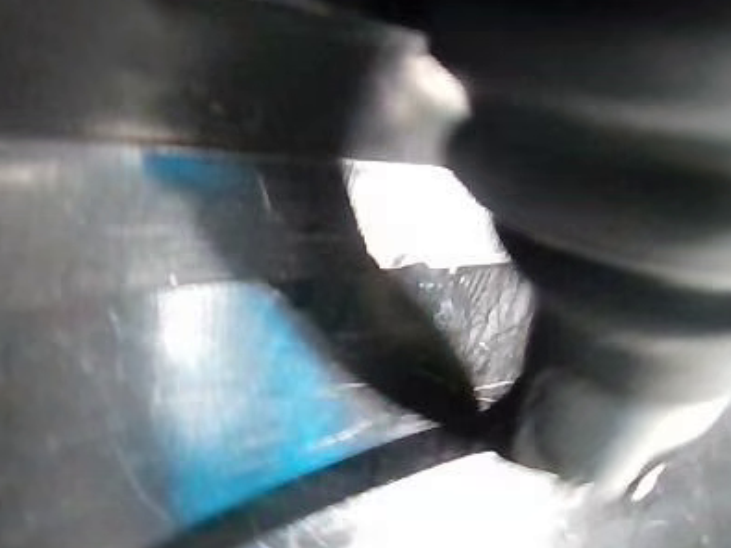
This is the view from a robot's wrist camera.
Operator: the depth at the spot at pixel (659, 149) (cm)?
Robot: Approx. 8.0 centimeters.
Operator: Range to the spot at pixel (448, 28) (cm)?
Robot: Approx. 7.4 centimeters.
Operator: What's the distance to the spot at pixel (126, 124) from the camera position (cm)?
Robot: Approx. 6.2 centimeters.
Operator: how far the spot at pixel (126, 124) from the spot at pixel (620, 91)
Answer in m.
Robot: Approx. 0.056 meters.
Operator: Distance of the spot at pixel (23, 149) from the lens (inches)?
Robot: Approx. 2.5 inches.
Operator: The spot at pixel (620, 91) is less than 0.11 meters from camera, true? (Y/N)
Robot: Y.
